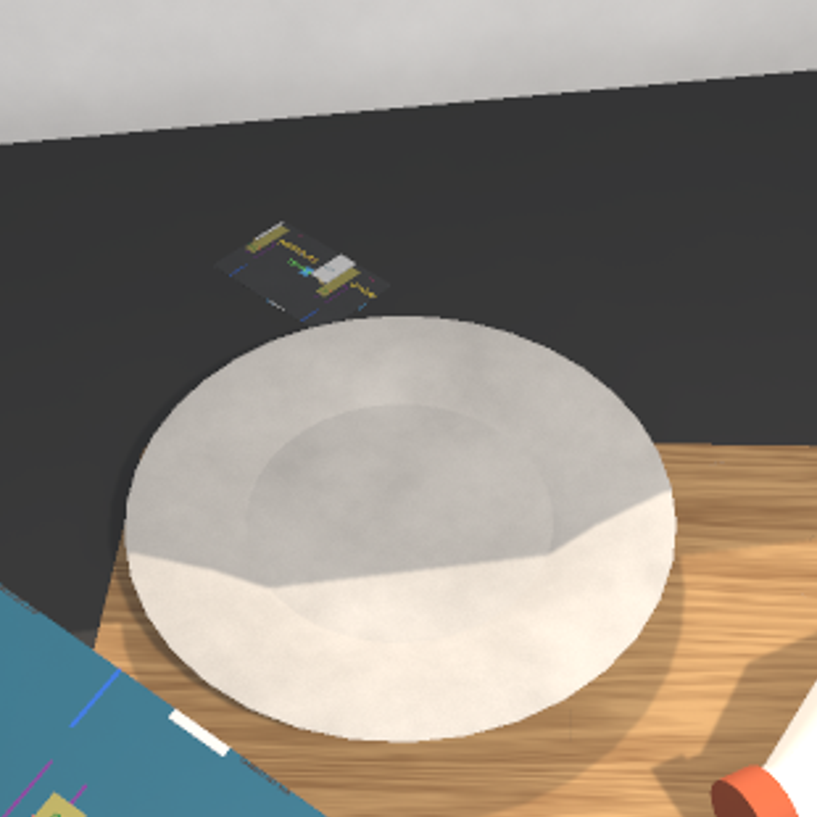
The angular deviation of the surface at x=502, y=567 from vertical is 90°.
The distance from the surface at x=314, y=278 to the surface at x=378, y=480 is 0.155 meters.
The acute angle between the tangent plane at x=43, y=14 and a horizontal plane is 90°.
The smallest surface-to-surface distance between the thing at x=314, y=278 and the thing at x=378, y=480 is 0.021 meters.
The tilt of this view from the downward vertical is 45°.
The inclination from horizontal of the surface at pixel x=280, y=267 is 0°.
